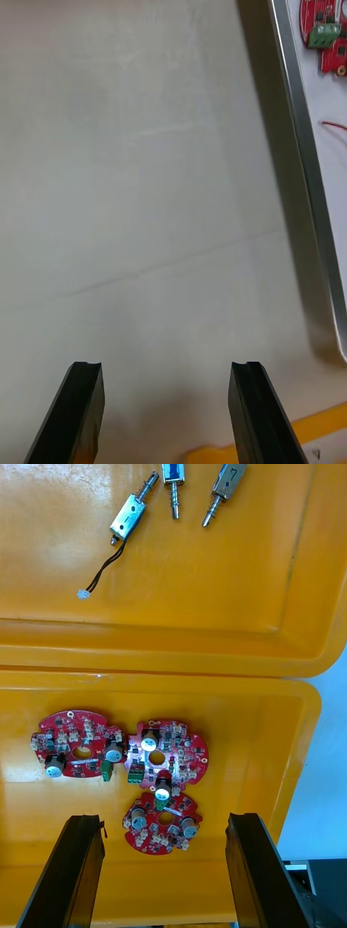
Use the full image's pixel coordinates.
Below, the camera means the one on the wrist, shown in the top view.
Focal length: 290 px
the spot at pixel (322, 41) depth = 20 cm
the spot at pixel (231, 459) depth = 24 cm
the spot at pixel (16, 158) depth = 19 cm
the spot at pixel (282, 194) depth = 22 cm
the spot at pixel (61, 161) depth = 20 cm
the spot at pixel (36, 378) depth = 22 cm
